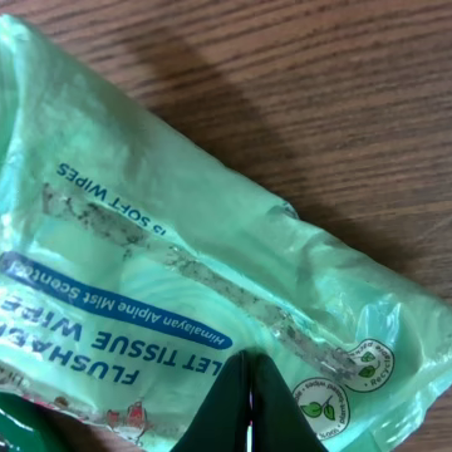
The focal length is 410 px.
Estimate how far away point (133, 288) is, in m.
0.09
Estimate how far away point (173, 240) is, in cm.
8.8
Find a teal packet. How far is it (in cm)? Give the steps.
Location: (150, 268)
Edge pixels: (84, 421), (242, 176)
Size in the image = √((242 − 84)² + (421 − 176)²) = 292 px
Actual size ≈ 6.4 cm
Depth = focal length × actual size / size in the image = 410 × 6.4 / 292 = 9.0 cm
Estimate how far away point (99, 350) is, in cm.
8.5
